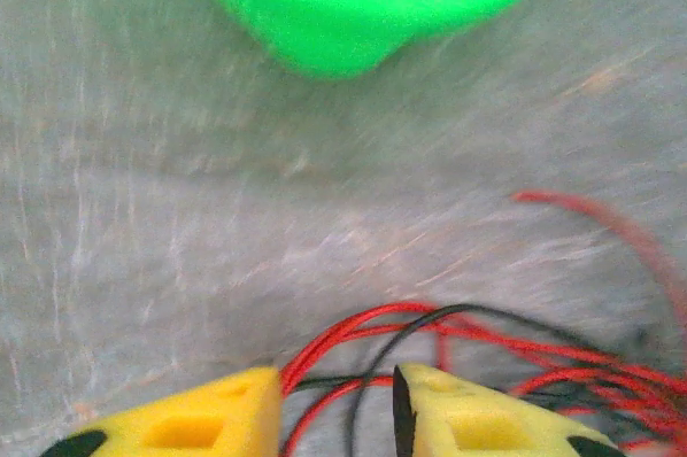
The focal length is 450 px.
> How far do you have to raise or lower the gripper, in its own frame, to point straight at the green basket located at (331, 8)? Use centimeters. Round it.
7 cm up
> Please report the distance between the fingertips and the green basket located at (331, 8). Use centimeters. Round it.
Roughly 8 cm
